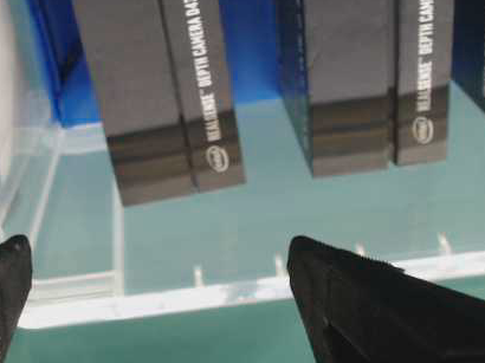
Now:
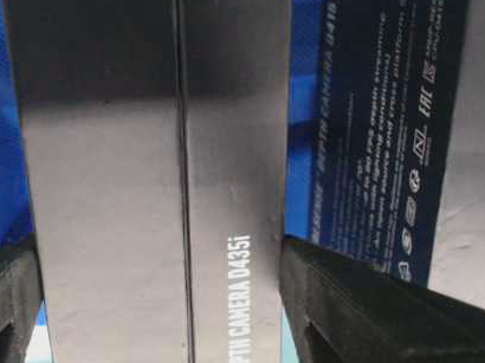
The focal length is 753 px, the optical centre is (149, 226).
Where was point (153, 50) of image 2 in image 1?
out of view
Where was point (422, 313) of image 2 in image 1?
on the gripper
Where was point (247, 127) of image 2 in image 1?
out of view
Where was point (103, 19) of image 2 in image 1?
out of view
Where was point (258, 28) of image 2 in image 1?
out of view
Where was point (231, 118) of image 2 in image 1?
out of view
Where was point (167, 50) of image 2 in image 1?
out of view
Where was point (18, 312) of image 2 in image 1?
on the gripper
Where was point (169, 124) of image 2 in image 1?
out of view
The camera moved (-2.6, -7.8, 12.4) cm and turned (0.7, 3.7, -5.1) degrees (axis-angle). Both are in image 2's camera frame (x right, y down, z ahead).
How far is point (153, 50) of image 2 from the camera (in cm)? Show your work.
Match in image 1: out of view, so can't triangulate
Estimated depth ≈ 13.4 cm
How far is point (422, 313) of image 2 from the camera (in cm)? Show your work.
Match in image 1: it moves with the camera, so can't triangulate
Estimated depth ≈ 10.8 cm
